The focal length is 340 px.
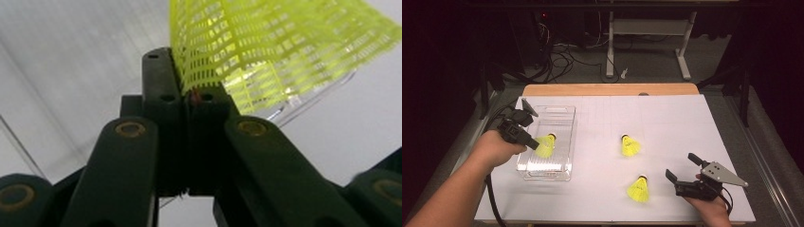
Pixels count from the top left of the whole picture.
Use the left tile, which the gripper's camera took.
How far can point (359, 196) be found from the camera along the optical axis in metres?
0.066

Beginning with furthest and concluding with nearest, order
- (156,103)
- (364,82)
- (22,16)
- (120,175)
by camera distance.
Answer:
(364,82)
(22,16)
(156,103)
(120,175)

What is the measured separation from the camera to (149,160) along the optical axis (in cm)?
6.9

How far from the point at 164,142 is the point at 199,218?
0.183m

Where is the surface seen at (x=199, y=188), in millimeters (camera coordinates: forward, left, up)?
(92, 1, -20)

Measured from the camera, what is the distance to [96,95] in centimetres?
21.6

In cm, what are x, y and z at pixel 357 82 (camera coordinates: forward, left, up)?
(27.1, -11.5, 2.3)

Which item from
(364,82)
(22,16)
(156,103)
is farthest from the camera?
(364,82)

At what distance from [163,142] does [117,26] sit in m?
0.146

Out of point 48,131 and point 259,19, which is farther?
point 48,131

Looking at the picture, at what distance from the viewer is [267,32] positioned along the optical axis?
88mm

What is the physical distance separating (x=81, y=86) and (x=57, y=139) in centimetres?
3.9

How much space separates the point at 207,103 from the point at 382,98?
0.779 ft

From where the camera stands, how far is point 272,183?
0.213ft

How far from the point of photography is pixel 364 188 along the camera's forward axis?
0.067 m

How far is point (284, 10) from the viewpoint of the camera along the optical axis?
0.294ft

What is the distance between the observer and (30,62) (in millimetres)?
200

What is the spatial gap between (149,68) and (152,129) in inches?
1.15

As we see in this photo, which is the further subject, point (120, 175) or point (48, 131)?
point (48, 131)

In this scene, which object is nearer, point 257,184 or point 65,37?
point 257,184

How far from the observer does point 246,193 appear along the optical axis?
0.232ft

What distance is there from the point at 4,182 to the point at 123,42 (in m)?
0.166

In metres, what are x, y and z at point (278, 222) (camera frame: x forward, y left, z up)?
(0.058, -0.012, -0.018)
